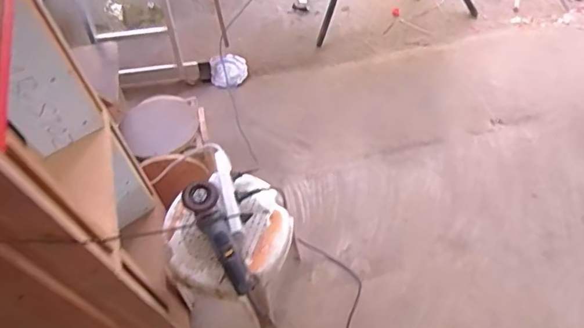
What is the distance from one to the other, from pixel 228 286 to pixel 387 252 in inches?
26.47

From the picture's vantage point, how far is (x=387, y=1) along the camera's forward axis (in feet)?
8.10

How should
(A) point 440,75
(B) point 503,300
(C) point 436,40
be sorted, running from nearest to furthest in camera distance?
(B) point 503,300
(A) point 440,75
(C) point 436,40

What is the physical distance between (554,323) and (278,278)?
2.968 feet

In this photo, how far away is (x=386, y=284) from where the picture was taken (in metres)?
1.53

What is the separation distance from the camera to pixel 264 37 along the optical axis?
2345mm

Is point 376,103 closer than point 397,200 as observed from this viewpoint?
No

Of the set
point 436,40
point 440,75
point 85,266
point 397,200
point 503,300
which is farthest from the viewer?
point 436,40

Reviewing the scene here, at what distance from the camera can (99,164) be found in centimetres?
95.0

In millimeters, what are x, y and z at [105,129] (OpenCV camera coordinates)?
(-414, -77, 1020)

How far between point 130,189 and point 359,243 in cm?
79.3

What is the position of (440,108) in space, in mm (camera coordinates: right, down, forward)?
(640, -241, 1969)

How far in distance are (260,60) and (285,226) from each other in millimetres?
1299

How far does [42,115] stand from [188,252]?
460 mm

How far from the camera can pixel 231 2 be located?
2.54 meters

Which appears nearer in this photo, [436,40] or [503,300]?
[503,300]

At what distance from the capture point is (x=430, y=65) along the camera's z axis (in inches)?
85.97

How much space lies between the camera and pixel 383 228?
1627 millimetres

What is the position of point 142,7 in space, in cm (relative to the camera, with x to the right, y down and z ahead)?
(-77.9, -81.8, 238.9)

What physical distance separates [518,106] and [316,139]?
881mm

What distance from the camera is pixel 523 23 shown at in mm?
2372

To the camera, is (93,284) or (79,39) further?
(79,39)

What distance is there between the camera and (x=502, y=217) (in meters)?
1.66
